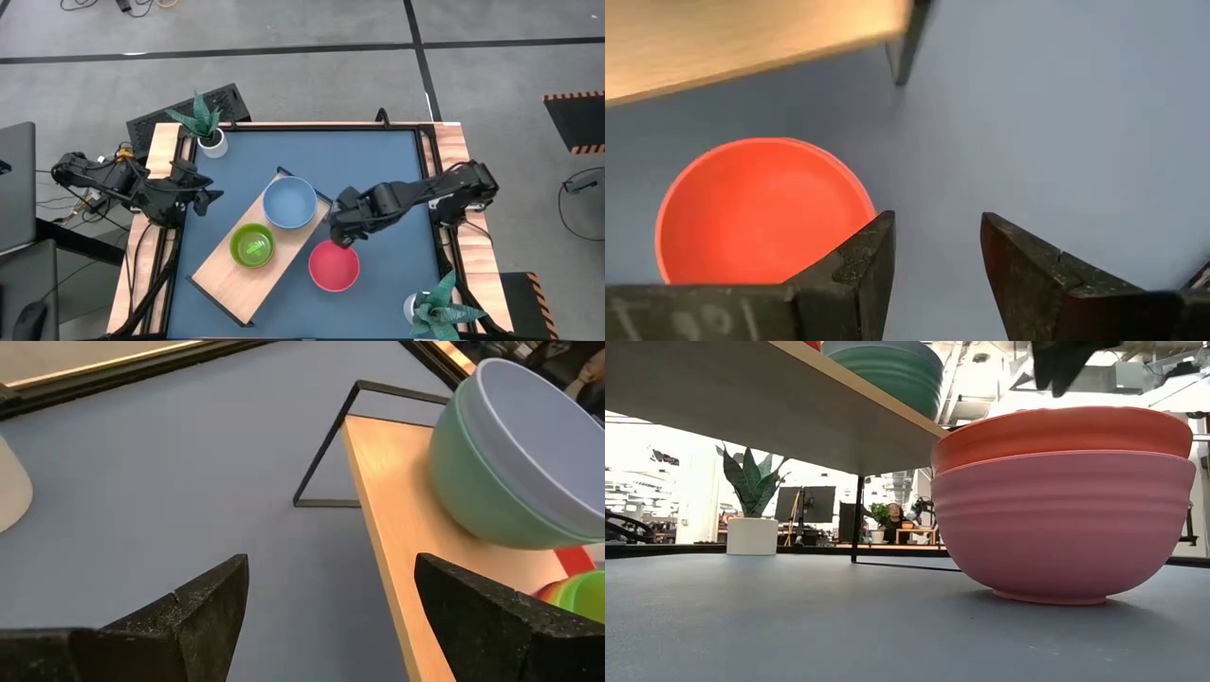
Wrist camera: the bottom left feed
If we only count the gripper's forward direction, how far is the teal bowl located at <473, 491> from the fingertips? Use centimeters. 10.2 cm along the approach axis.
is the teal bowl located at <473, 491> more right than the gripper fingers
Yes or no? Yes.
